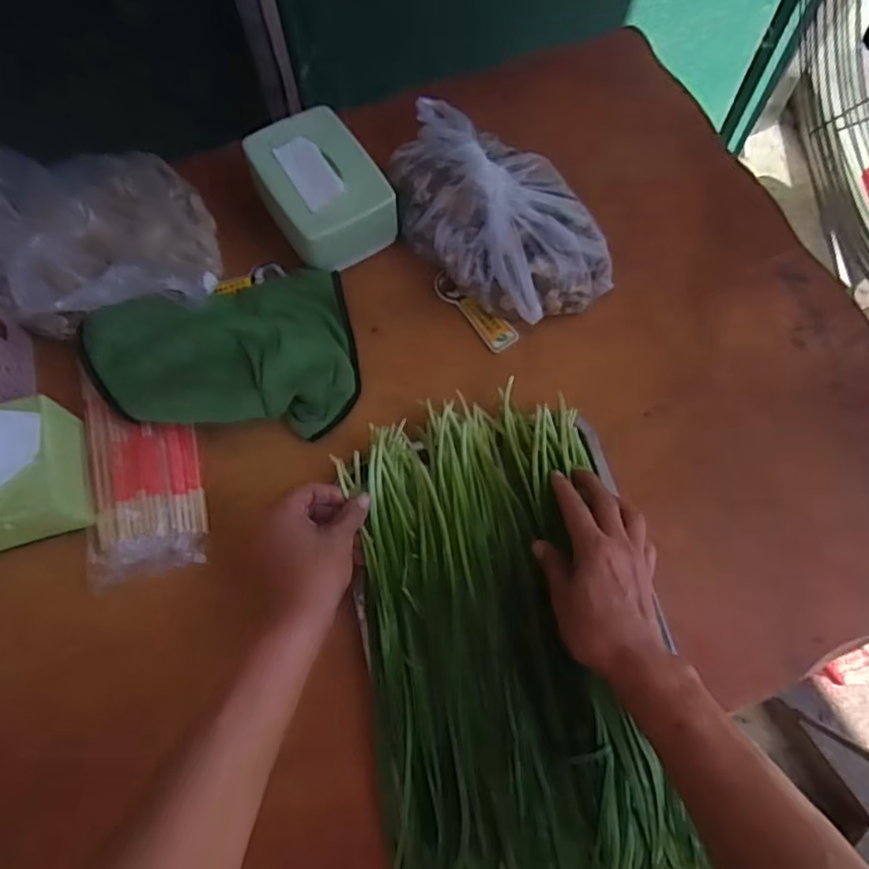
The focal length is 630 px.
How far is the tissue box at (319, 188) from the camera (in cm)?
68.3
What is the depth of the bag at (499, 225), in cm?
68.1
